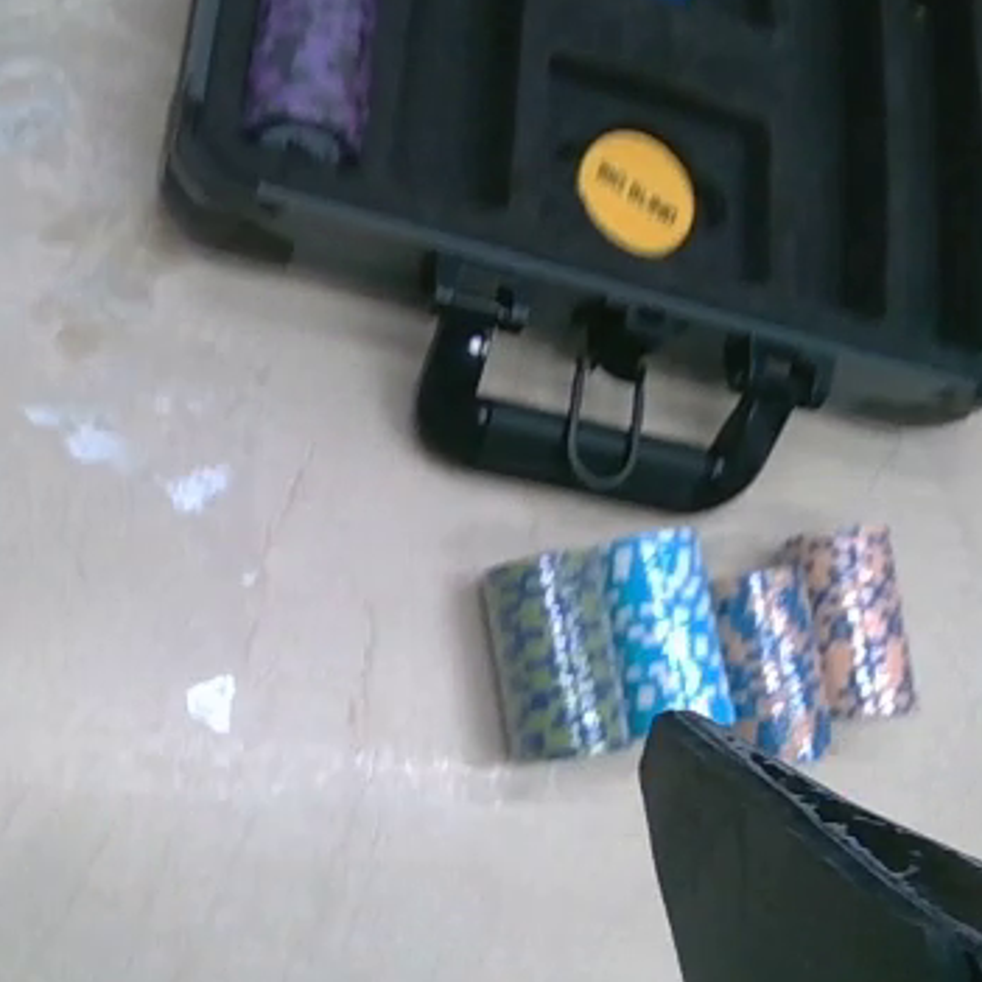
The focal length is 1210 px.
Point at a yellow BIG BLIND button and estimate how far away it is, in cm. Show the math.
Pixel: (636, 191)
Edges: (592, 147), (685, 240)
Apparent size = sqrt((685 - 592)**2 + (240 - 147)**2) = 132 px
True size ~ 4.8 cm
Distance = focal length * true size / apparent size = 1210 * 4.8 / 132 = 44.0 cm
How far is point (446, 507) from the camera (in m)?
0.43
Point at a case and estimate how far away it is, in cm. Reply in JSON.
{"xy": [818, 85], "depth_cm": 48.5}
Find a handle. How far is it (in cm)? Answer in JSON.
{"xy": [488, 435], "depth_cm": 41.5}
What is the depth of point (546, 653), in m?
0.39
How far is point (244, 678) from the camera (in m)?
0.39
